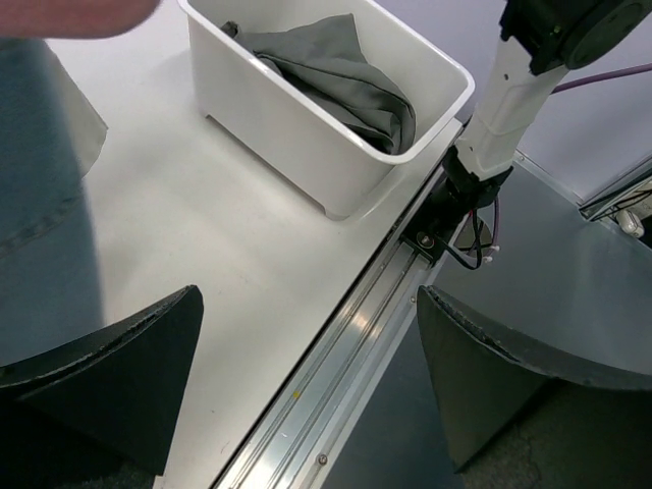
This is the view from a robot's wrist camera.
> Tell me how far into the scene the spot at (x=197, y=182) sits, measured from the camera. Measure in cm. Leave out the unit.
54.8
> Estimate depth: the spot at (x=158, y=252). Measure in cm. Leave out the unit.
48.3
> Find the depth of the spot at (x=365, y=104). Measure in cm. Leave out the unit.
59.6
> The spot at (x=365, y=104) is how far from the spot at (x=230, y=221)? Measure in cm. Leave out the unit.
26.5
> quick q: the spot at (x=368, y=327) under 80cm from the cam? (Y/N)
Y
> Quick one: depth of the spot at (x=412, y=302)? Measure in cm. Leave out the unit.
56.7
